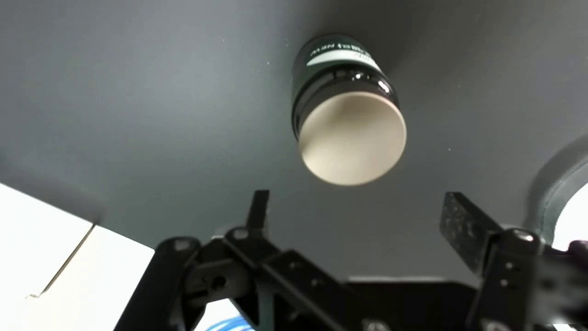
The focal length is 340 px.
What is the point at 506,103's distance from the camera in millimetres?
287

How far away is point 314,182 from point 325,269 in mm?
129

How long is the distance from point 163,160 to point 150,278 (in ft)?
0.786

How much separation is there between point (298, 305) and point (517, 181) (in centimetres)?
33.0

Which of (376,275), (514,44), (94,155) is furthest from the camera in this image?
(376,275)

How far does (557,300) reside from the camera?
0.113 m

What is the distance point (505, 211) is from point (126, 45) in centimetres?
38.5

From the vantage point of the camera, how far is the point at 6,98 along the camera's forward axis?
0.916ft

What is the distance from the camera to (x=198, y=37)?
257 millimetres

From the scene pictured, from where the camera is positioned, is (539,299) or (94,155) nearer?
(539,299)

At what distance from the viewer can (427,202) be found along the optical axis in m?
0.344

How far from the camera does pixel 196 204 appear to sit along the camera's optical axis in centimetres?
34.4

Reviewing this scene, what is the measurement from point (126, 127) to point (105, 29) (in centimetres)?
8.1

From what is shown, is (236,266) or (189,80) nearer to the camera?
(236,266)

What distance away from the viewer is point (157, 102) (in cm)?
28.3

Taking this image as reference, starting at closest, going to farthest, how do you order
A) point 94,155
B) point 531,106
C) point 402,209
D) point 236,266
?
point 236,266 < point 531,106 < point 94,155 < point 402,209

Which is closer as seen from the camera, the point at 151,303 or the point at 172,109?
the point at 151,303

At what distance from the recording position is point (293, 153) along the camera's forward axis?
0.312m

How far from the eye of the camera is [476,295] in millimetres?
86

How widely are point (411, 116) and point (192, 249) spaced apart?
24.1cm

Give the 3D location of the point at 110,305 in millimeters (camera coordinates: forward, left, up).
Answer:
(318, 174, -131)

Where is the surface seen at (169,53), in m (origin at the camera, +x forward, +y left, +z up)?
(0.262, 0.098, 0.088)

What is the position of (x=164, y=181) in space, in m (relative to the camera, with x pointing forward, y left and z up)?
(0.328, 0.128, -0.014)
